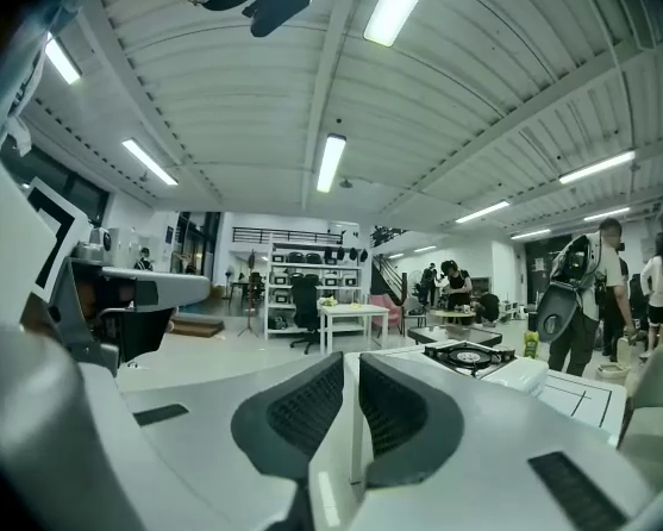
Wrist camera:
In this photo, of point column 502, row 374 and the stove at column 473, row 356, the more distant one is the stove at column 473, row 356.
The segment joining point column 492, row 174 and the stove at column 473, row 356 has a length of 3.36 m.
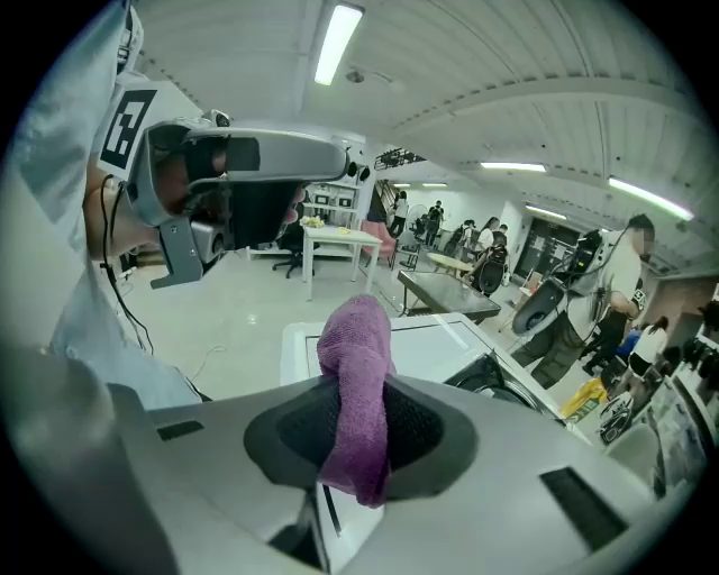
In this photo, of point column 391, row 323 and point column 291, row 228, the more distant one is point column 291, row 228.
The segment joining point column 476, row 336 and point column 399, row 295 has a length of 2.04 m.
